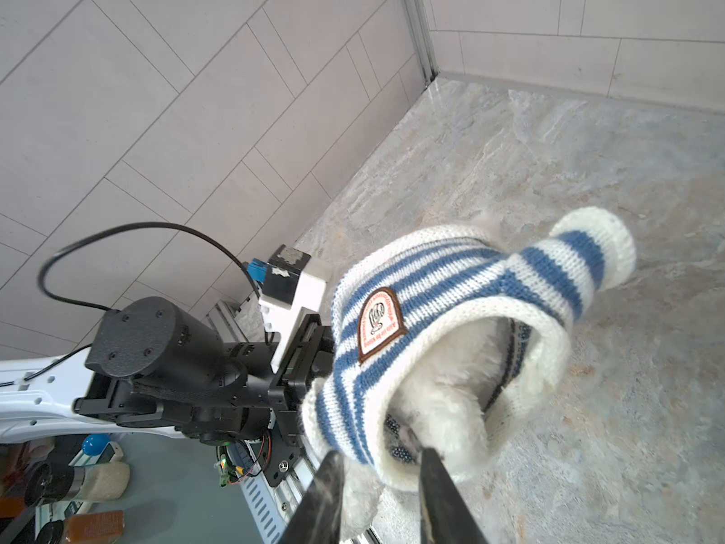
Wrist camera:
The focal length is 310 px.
What's the camera's distance to the striped shirt at x=426, y=291?
About 14.7 cm.
The spot at pixel x=466, y=323 is how far from the spot at pixel x=193, y=425?
Roughly 37.4 cm.
Farther one, the spot at pixel x=597, y=341 or the spot at pixel x=466, y=323?
The spot at pixel x=597, y=341 is farther.
Range to the spot at pixel x=653, y=65?
Depth: 46.5 cm.
At what distance from the camera does the spot at pixel x=193, y=425 appear?
36.9 cm.
